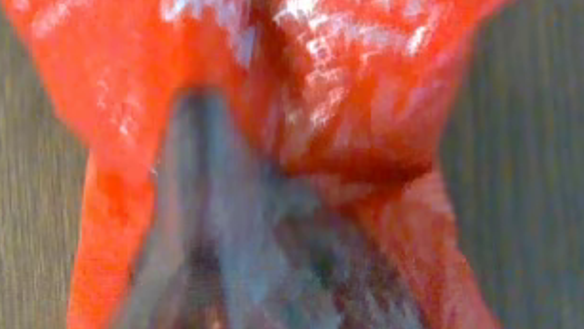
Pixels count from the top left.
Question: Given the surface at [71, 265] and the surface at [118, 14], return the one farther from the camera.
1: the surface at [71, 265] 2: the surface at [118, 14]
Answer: 1

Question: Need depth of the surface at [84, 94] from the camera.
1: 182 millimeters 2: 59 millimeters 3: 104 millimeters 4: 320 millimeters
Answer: 3

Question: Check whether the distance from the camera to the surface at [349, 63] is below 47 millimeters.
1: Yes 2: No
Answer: 2

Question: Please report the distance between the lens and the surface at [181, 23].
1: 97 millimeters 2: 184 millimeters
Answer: 1

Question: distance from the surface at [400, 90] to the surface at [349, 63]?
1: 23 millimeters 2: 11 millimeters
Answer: 2

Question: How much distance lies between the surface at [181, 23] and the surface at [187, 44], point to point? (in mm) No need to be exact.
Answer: 3 millimeters.

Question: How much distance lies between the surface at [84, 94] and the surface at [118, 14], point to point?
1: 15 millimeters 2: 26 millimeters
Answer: 1

